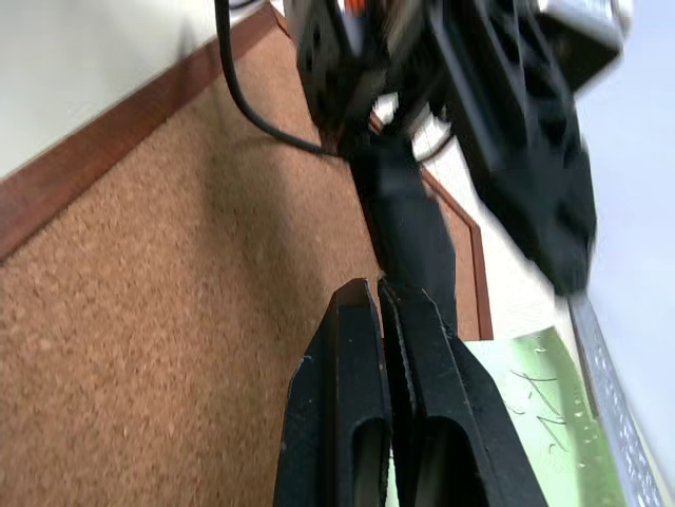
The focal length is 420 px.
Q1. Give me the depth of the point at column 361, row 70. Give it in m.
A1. ~0.111 m

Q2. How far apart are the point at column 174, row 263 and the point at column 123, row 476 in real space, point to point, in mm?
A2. ~72 mm

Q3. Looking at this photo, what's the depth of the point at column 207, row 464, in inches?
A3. ~5.1 in

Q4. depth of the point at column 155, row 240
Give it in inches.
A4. ~6.0 in

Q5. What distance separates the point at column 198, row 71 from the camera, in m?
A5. ~0.223 m

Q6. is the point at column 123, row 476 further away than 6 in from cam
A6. No

